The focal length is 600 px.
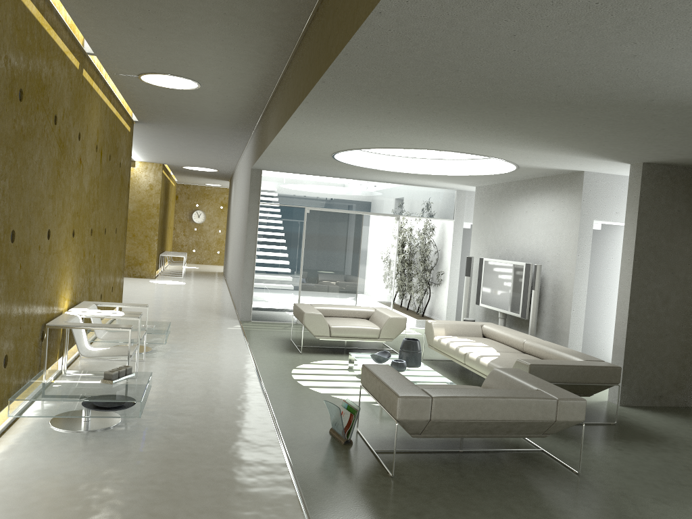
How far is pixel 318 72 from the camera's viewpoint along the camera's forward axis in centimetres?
419

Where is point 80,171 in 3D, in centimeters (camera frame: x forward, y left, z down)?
(632, 281, -92)

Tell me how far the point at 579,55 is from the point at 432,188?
321 inches

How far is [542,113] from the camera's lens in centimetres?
463

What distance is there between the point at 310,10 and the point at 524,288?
17.3 feet

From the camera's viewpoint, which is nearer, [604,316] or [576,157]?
[576,157]

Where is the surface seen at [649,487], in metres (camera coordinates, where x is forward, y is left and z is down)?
(4.33, -2.20, 1.65)

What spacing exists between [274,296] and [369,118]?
19.5 feet

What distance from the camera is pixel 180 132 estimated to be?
11.0 meters

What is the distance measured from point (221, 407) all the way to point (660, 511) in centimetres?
354

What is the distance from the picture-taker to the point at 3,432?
14.5 feet

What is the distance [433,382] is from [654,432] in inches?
84.2

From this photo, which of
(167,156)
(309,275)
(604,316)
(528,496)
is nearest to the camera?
(528,496)

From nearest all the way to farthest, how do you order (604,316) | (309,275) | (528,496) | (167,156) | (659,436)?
(528,496)
(659,436)
(604,316)
(309,275)
(167,156)

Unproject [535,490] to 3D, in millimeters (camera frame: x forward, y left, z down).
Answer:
(4110, -1300, 1587)

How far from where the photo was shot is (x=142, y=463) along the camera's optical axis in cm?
406

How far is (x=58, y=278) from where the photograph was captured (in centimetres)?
570

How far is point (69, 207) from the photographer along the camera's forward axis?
5.97 m

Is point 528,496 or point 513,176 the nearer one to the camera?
point 528,496

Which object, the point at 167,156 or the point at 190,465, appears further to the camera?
the point at 167,156

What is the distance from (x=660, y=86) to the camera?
3.66m

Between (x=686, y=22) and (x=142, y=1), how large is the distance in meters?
3.72

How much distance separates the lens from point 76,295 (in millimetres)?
6554
